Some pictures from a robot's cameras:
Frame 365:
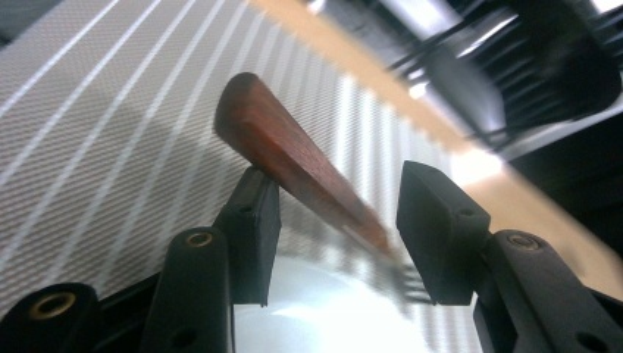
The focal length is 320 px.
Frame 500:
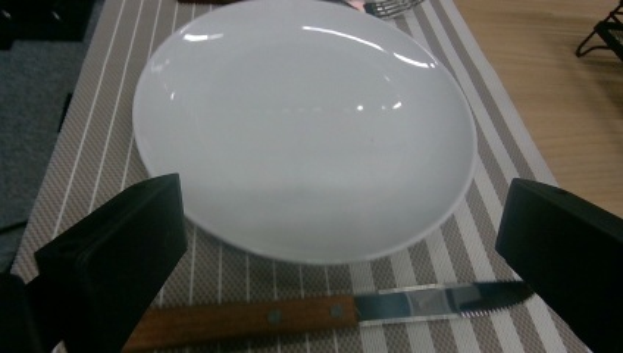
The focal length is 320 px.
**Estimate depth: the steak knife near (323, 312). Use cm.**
around 13.9 centimetres

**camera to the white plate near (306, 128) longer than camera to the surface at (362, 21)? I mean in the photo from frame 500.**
no

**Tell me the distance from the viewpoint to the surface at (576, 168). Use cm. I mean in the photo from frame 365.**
around 127.0 centimetres

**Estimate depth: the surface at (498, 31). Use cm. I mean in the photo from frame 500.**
around 29.4 centimetres

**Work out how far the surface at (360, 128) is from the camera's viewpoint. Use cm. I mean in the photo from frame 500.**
around 20.6 centimetres

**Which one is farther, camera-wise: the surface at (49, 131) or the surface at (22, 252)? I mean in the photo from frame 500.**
the surface at (49, 131)

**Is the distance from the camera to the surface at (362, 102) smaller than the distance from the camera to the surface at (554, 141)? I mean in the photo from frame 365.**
yes

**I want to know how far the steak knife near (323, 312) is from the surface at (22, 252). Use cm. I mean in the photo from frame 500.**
around 13.9 centimetres

